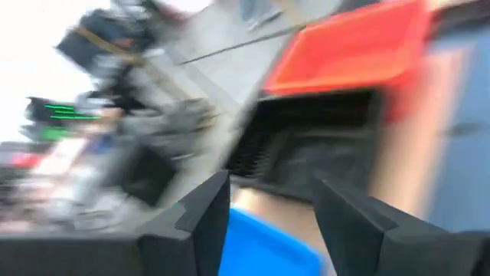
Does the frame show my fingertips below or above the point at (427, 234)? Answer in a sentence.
In the frame, the fingertips are above the point at (427, 234).
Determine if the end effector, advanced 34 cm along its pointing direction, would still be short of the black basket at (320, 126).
No
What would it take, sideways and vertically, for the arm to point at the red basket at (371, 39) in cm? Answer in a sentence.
Aiming the tool tip at the red basket at (371, 39) without moving forward requires 14.4 cm to the right and 6.9 cm up.
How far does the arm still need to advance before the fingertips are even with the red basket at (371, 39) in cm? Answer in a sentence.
Measured along the approach axis, the fingertips are short of the red basket at (371, 39) by 23.4 cm.
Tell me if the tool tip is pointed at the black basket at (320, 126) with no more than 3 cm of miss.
No
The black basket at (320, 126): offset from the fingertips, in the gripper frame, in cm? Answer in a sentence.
The fingertips will meet the black basket at (320, 126) after a gripper-frame move of 7.3 cm to the right, 2.6 cm down and 17.6 cm forward.
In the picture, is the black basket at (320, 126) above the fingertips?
Yes.
